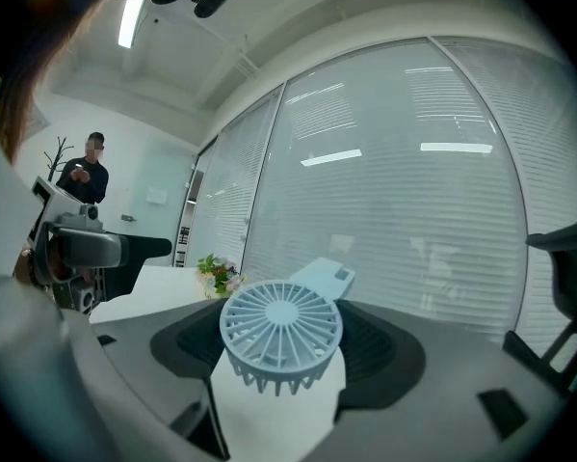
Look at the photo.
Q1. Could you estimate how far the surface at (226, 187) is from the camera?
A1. about 105.2 cm

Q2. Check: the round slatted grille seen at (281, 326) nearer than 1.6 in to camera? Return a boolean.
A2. false

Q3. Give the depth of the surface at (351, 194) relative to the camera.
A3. about 46.7 cm

